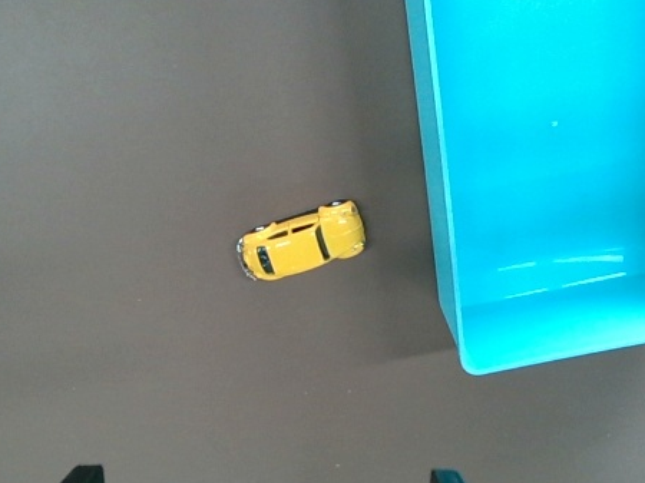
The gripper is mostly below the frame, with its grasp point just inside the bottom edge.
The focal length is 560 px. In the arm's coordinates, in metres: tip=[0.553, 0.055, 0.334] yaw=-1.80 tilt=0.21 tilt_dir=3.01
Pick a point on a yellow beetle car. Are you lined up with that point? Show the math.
Yellow beetle car: at (300, 242)
Going straight down, the gripper lands at: (283, 229)
Offset right in the picture ≈ 0.014 m
Offset up in the picture ≈ -0.008 m
Picture right, in the arm's axes = (cos(yaw), sin(yaw)) = (cos(-1.80), sin(-1.80)) = (-0.227, -0.974)
Picture up, in the arm's axes = (-sin(yaw), cos(yaw)) = (0.974, -0.227)
Move = offset right × picture right + offset up × picture up = 0.014 × (-0.227, -0.974) + (-0.008) × (0.974, -0.227) = (-0.011, -0.012) m
New position = tip + move = (0.553, 0.055) + (-0.011, -0.012) = (0.542, 0.043) m
Length of the move = √((-0.011)² + (-0.012)²) = 0.016 m
Lined up (within 0.02 m)? 0.016 < 0.02, so yes
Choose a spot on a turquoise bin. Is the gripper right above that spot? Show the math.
Turquoise bin: at (589, 63)
Going straight down, the gripper lands at: (283, 229)
Offset right in the picture ≈ 0.250 m
Offset up in the picture ≈ 0.130 m
Picture right, in the arm's axes = (cos(yaw), sin(yaw)) = (cos(-1.80), sin(-1.80)) = (-0.227, -0.974)
Picture up, in the arm's axes = (-sin(yaw), cos(yaw)) = (0.974, -0.227)
Move = offset right × picture right + offset up × picture up = 0.250 × (-0.227, -0.974) + 0.130 × (0.974, -0.227) = (0.070, -0.273) m
New position = tip + move = (0.553, 0.055) + (0.070, -0.273) = (0.623, -0.218) m
Length of the move = √(0.070² + (-0.273)²) = 0.282 m
Lined up (within 0.02 m)? 0.282 ≥ 0.02, so no
